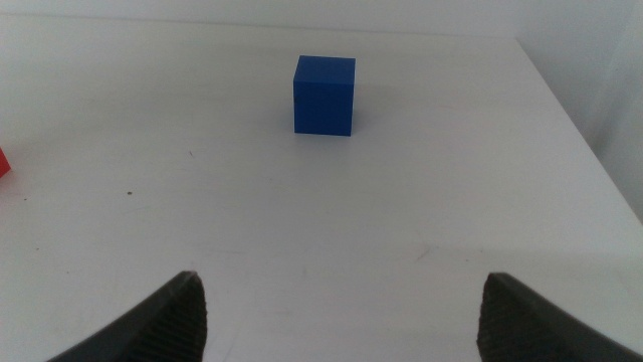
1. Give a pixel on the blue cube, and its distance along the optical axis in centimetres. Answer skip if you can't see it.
<326, 95>, 38cm
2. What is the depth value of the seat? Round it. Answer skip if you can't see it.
skip
